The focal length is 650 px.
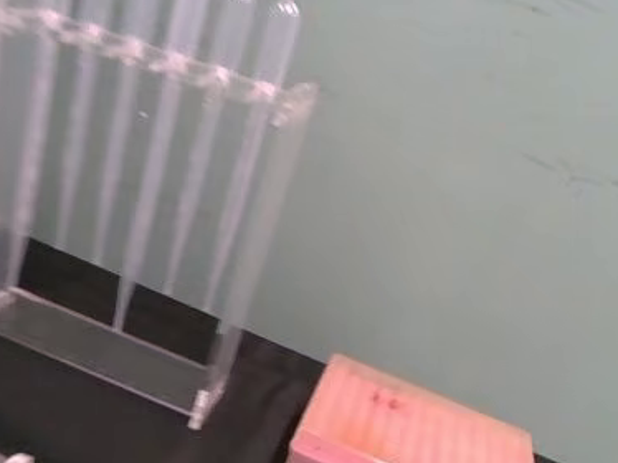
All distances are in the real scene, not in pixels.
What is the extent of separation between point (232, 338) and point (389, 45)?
41.1 centimetres

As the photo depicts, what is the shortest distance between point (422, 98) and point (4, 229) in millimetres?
449

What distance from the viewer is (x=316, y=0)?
678 millimetres

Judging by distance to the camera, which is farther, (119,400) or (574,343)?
(574,343)

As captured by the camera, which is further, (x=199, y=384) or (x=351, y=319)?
(x=351, y=319)

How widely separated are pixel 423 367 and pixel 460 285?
113mm

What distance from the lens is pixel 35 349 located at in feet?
1.19

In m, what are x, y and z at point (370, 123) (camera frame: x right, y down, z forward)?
(0.062, -0.111, 0.696)

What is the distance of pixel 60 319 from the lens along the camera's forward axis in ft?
1.28

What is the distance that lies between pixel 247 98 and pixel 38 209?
637 mm

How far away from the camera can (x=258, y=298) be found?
2.590ft

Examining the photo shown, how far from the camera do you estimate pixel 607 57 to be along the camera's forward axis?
635 mm

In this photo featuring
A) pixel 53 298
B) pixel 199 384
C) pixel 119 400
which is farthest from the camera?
pixel 53 298

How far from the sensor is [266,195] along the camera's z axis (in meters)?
0.32

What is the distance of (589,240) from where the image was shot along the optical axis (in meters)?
0.69

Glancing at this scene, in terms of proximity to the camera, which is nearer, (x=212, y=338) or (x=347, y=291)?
(x=212, y=338)

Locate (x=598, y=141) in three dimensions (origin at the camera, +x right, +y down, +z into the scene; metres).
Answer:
(0.274, -0.084, 0.657)

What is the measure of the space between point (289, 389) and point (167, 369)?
7.9 centimetres

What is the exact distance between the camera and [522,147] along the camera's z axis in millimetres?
674

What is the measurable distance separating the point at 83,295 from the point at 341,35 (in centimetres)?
38.9

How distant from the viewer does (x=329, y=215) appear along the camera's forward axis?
29.08 inches

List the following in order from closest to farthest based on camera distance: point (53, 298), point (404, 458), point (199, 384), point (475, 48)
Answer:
point (404, 458)
point (199, 384)
point (53, 298)
point (475, 48)

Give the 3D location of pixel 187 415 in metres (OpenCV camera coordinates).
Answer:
(-0.068, 0.103, 0.353)
